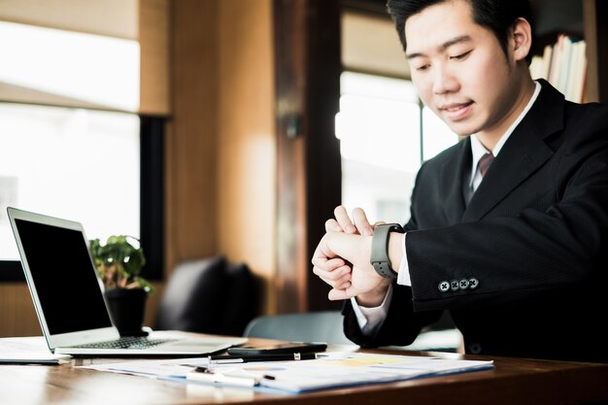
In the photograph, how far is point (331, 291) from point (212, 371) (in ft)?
1.54

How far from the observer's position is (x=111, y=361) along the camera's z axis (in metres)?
1.27

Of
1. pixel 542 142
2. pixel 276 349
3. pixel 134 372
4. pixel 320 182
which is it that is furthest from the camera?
pixel 320 182

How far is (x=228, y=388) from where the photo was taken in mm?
849

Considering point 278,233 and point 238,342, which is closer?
point 238,342

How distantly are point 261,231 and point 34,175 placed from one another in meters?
1.30

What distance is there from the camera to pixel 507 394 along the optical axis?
0.92 meters

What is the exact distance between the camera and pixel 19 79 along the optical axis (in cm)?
397

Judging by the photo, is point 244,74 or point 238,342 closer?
point 238,342

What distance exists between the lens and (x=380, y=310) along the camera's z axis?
4.81 feet

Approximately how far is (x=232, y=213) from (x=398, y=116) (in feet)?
7.04

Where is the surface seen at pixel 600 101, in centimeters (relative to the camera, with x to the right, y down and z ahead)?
(86, -29, 212)

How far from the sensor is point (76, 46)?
4172mm

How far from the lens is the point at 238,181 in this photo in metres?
4.36

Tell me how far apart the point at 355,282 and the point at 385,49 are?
4.66 metres

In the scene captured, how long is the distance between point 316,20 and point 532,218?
9.10 ft

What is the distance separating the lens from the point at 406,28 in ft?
5.16

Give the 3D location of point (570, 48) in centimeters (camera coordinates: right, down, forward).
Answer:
(86, -50, 235)

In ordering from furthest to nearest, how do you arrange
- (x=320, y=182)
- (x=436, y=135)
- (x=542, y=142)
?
(x=436, y=135) > (x=320, y=182) > (x=542, y=142)

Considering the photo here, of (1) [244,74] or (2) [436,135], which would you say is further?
(2) [436,135]

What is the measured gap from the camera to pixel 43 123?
4090mm

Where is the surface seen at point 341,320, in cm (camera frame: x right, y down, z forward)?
(9, 30, 182)

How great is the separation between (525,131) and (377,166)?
14.8 ft
